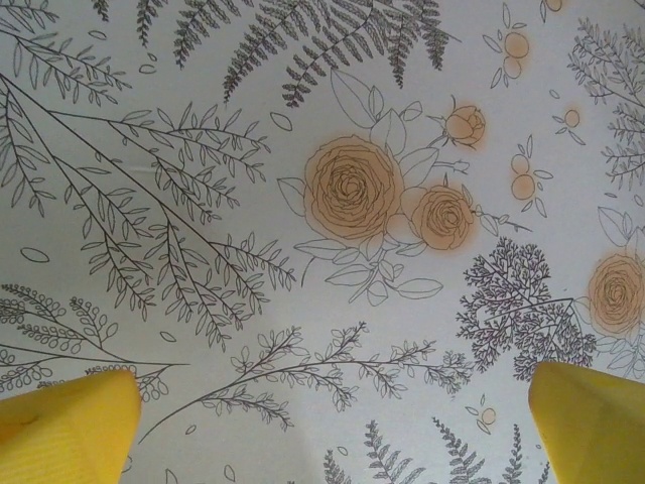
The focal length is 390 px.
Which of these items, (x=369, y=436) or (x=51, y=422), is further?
(x=369, y=436)

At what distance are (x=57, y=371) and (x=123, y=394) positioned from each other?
0.05 meters

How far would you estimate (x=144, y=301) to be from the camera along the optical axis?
0.13 meters

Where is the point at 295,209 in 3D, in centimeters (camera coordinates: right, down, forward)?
(-1.1, -1.2, 14.4)

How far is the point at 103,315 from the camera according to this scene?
12.6 cm

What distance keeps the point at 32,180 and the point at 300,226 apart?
0.09 m

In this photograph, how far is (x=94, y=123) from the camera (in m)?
0.12

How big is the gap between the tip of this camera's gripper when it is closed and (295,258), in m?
0.06

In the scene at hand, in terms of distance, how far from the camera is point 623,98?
0.618ft

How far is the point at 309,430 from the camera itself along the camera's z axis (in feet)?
0.49

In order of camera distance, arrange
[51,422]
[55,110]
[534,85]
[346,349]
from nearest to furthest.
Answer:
[51,422]
[55,110]
[346,349]
[534,85]

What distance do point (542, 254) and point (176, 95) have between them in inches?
6.50

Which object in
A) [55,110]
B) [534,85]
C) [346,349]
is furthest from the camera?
[534,85]

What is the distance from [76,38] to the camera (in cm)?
12.2

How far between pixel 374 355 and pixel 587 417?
8.7 cm

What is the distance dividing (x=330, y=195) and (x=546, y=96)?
0.11 metres

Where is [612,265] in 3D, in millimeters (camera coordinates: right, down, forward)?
(140, 11, 190)

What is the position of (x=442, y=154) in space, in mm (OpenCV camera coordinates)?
(48, -36, 161)

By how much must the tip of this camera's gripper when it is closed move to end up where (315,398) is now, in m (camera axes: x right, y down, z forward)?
(-0.006, 0.025, 0.055)

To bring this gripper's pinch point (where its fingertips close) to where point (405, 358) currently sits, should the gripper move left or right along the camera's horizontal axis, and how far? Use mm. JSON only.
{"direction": "right", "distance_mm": 30}

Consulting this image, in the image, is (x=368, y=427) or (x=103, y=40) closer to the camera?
(x=103, y=40)

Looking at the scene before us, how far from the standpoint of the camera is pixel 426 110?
15.8cm

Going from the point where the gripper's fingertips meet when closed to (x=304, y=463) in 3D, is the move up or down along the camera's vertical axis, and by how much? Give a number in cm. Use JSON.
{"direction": "down", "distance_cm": 4.9}

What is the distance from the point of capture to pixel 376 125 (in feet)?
0.50

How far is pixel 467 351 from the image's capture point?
167mm

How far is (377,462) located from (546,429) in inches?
3.47
